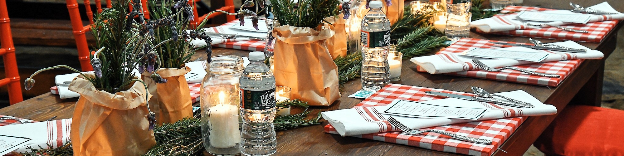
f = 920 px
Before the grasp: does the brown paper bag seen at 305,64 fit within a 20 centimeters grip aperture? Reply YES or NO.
YES
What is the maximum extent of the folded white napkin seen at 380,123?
44.2 centimeters
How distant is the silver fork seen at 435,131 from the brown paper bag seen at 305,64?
32.2 centimeters
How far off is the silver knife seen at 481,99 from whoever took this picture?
194.7 centimeters
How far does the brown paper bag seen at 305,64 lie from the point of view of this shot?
190.9 centimeters
